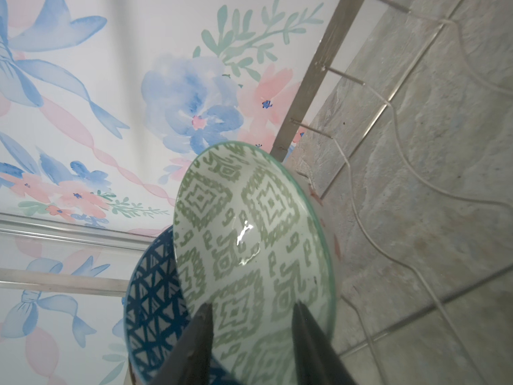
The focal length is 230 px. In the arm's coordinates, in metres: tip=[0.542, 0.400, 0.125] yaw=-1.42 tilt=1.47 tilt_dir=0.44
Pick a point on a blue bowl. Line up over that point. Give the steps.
Blue bowl: at (155, 318)
Spot straight below the gripper: (431, 338)
Offset right in the image ≈ -0.058 m
Offset up in the image ≈ 0.014 m
Image right, in the arm's axes = (cos(yaw), sin(yaw)) = (cos(-1.42), sin(-1.42)) = (0.150, -0.989)
Image up, in the arm's axes = (-sin(yaw), cos(yaw)) = (0.989, 0.150)
Move = offset right · image right + offset up · image up = -0.058 · (0.150, -0.989) + 0.014 · (0.989, 0.150) = (0.005, 0.059) m
Goal = tip + move = (0.542, 0.400) + (0.005, 0.059) = (0.547, 0.459) m
Length of the move = √(0.005² + 0.059²) = 0.059 m
Lined up before moving (within 0.02 m)? 0.059 ≥ 0.02, so no
